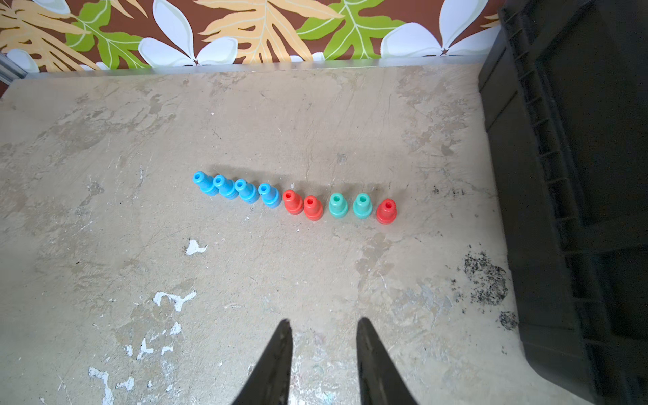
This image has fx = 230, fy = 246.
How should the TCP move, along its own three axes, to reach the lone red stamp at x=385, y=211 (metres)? Go 0.075 m to the right, 0.047 m down and 0.182 m forward.
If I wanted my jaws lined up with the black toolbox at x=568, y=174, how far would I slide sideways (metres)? I'd say 0.205 m to the right.
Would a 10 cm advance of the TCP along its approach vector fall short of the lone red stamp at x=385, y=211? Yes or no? Yes.
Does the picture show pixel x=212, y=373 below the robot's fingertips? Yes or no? Yes.
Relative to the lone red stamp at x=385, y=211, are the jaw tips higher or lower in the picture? The jaw tips are lower in the picture.
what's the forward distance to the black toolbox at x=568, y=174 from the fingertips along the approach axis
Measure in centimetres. About 11.9 cm, forward only.
